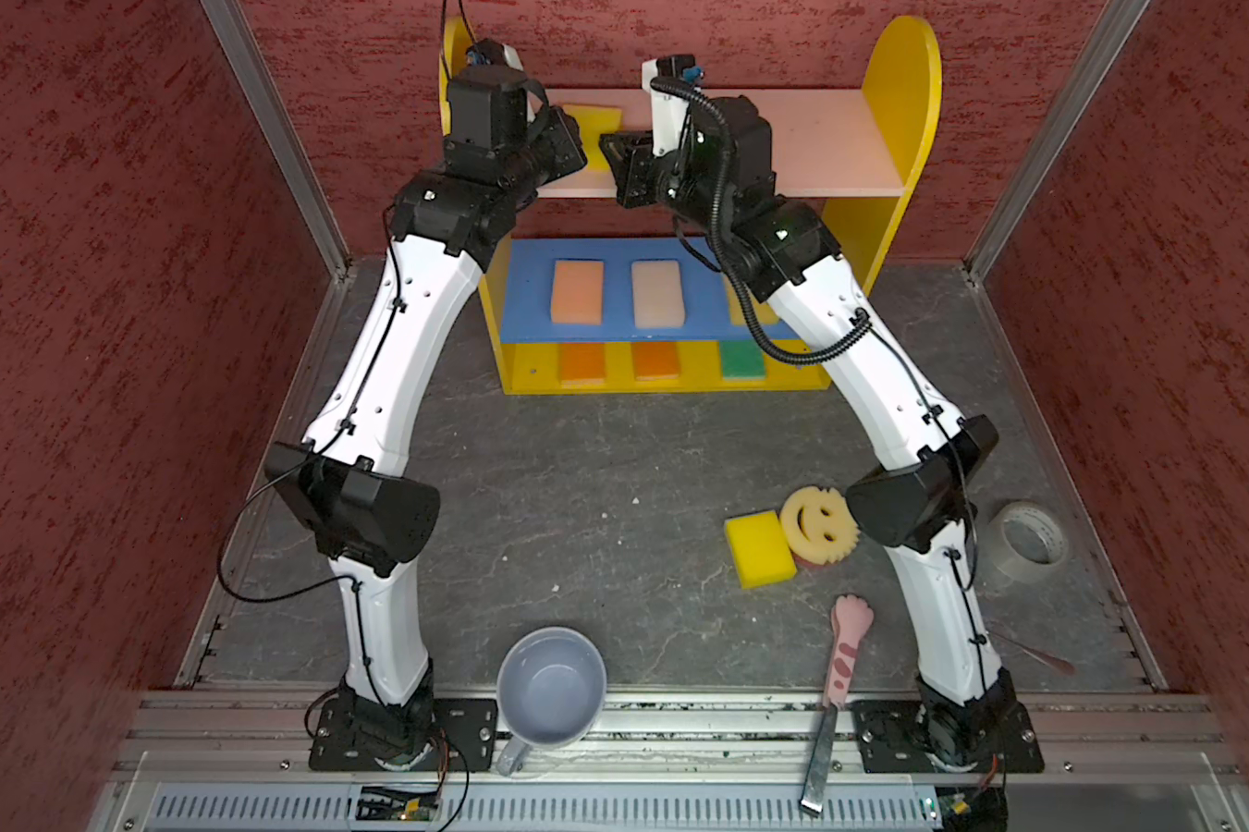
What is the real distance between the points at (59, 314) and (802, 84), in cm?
94.4
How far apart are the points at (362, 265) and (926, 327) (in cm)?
101.8
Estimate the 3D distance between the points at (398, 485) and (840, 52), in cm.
83.5
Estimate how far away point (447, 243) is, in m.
0.52
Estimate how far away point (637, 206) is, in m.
0.68
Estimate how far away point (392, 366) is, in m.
0.50
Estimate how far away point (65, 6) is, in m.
0.67
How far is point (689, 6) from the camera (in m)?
0.90
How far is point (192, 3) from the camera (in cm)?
87.3
